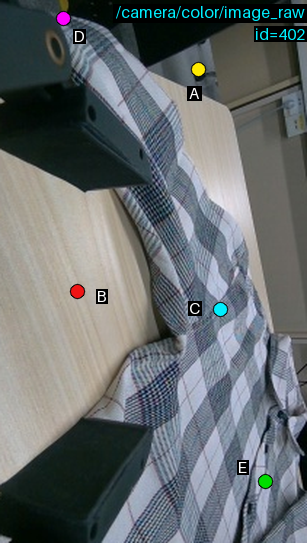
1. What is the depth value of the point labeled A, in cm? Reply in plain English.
220.0 centimetres from the camera.
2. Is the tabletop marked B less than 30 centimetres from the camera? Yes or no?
yes
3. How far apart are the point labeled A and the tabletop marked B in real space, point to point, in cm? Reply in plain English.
Around 249.6 centimetres, point to point.
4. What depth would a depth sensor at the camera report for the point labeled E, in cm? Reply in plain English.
38.1 centimetres or so.
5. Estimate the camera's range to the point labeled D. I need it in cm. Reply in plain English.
Its depth is about 18.6 centimetres.
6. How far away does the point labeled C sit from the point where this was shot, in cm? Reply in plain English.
Roughly 32.0 centimetres from the viewpoint.
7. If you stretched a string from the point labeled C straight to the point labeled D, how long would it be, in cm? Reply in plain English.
Around 25.9 centimetres.
